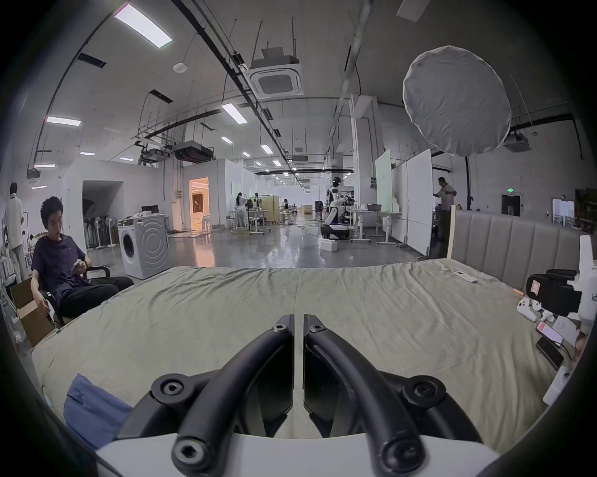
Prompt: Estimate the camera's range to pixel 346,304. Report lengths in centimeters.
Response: The z-distance from the camera to pixel 346,304 is 60.4 centimeters.

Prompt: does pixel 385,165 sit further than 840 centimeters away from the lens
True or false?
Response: False

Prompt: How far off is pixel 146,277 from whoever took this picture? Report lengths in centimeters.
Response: The camera sees pixel 146,277 at a depth of 175.4 centimeters.

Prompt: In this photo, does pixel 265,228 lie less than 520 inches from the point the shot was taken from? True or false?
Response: True

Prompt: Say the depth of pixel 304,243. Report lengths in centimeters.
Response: Measured from the camera, pixel 304,243 is 404.7 centimeters away.

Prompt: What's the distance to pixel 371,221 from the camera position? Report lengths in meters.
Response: Pixel 371,221 lies at roughly 5.208 meters from the camera.

